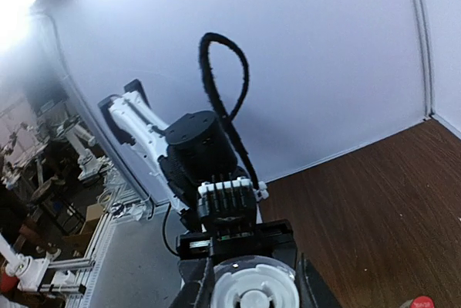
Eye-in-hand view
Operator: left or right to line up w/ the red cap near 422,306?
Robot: To grasp the red cap near 422,306, the jaws have to slide right.
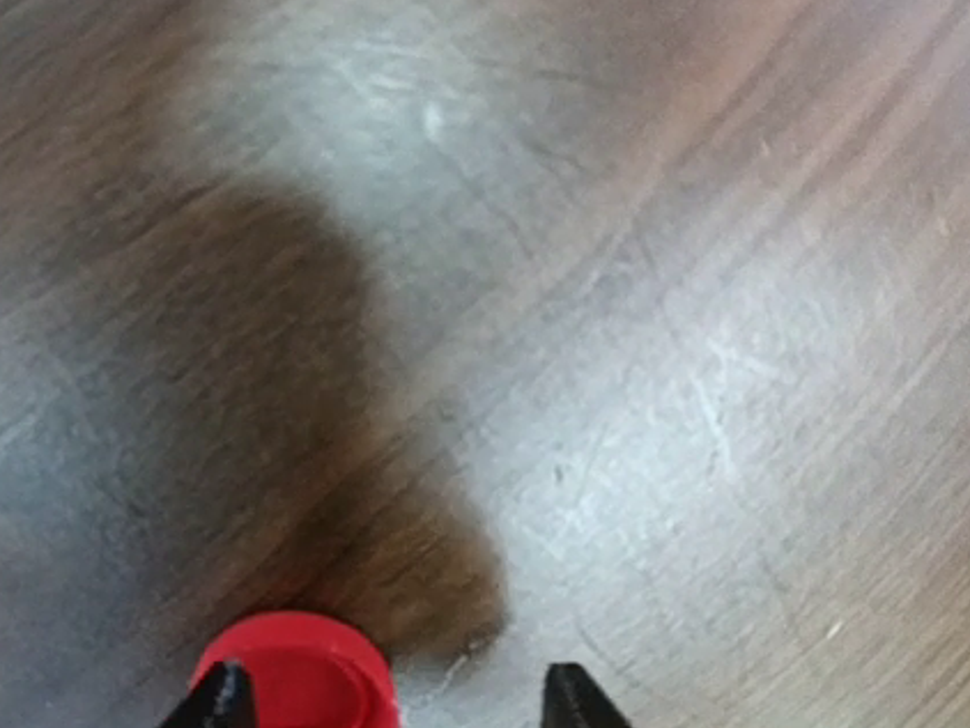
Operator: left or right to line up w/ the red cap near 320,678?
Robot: To grasp the red cap near 320,678, the jaws have to slide left.
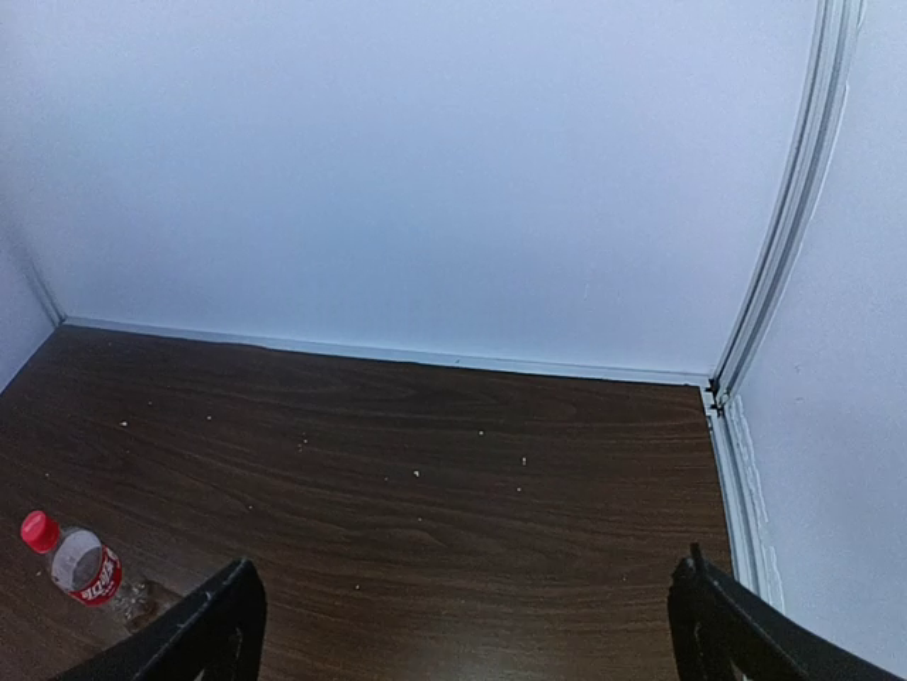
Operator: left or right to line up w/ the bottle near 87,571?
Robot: To grasp the bottle near 87,571, the jaws have to slide left.
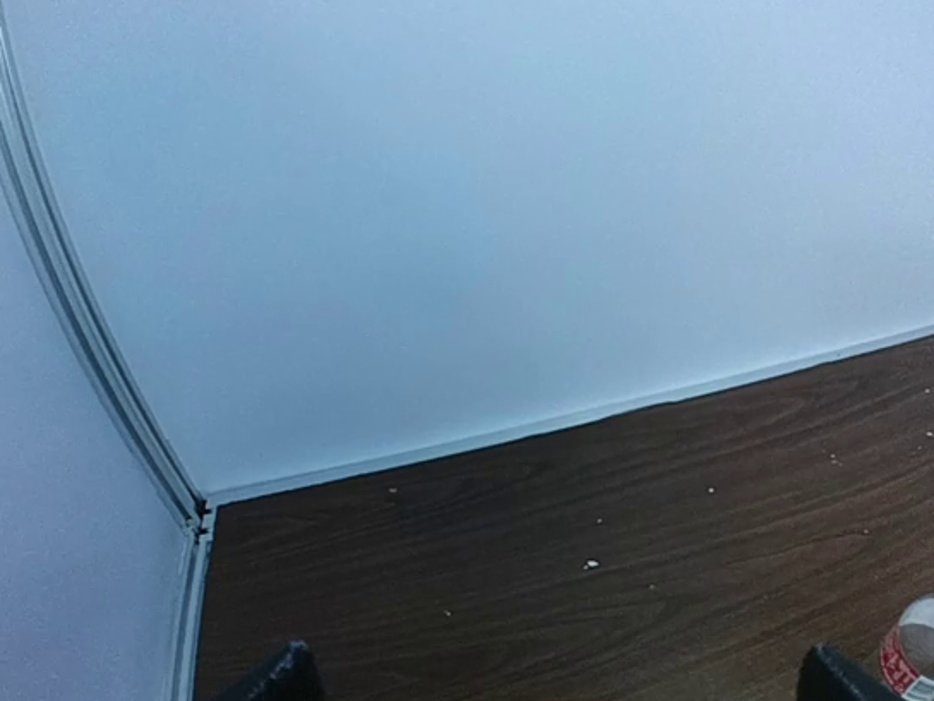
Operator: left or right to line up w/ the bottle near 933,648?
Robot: To grasp the bottle near 933,648, the jaws have to slide right.
